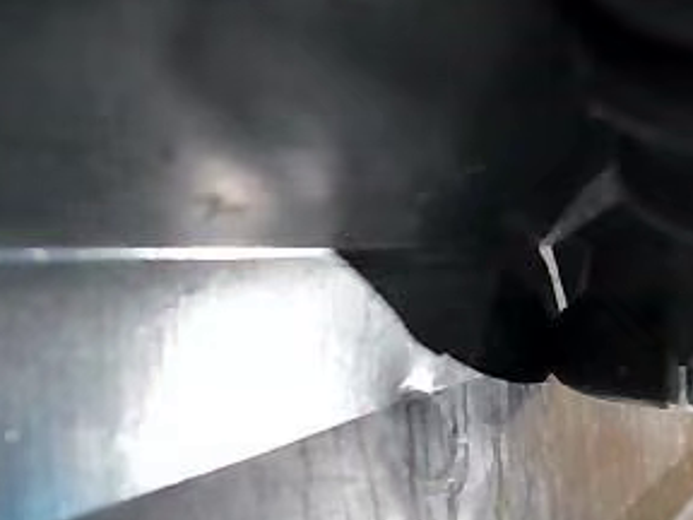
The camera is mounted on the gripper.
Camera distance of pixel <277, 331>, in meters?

Around 0.078 m.

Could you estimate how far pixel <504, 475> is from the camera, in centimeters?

Around 9.9 cm.

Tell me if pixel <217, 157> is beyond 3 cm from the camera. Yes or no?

Yes.

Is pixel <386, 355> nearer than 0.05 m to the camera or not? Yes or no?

No.

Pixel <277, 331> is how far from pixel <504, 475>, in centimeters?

Around 4.3 cm.

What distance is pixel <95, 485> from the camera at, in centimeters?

Around 6.1 cm.

